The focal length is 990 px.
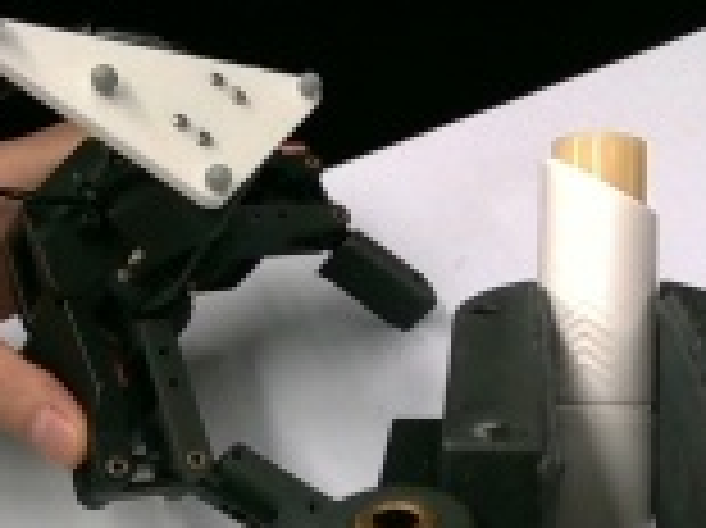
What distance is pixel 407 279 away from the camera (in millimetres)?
355

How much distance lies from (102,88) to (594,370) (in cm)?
18.2

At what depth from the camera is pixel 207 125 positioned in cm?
26.2

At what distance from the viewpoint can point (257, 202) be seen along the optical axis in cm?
34.2

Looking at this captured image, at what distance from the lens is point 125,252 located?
0.294 m

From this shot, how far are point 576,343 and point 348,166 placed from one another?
1.213 feet

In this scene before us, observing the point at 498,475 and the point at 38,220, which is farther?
the point at 38,220

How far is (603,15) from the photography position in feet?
3.318

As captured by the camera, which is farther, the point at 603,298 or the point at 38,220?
the point at 38,220

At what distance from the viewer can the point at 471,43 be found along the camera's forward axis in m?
0.969

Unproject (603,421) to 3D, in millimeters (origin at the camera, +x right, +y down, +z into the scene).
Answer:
(25, 15, 94)

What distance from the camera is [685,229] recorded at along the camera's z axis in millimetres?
374

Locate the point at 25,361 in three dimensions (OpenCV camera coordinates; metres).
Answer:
(-0.088, 0.027, 0.286)

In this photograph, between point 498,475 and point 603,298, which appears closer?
point 498,475

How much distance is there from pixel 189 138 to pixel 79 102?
0.027 meters

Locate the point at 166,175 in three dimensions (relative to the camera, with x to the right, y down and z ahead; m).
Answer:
(-0.044, -0.021, 0.251)

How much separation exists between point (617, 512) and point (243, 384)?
279mm

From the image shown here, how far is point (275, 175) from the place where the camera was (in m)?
0.351

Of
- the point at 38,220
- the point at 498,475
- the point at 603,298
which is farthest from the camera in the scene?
the point at 38,220

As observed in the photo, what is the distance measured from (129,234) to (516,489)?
8.84 inches

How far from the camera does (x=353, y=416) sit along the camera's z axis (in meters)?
0.343

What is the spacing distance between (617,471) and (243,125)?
0.629 feet

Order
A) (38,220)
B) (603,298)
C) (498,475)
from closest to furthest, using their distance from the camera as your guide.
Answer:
(498,475)
(603,298)
(38,220)
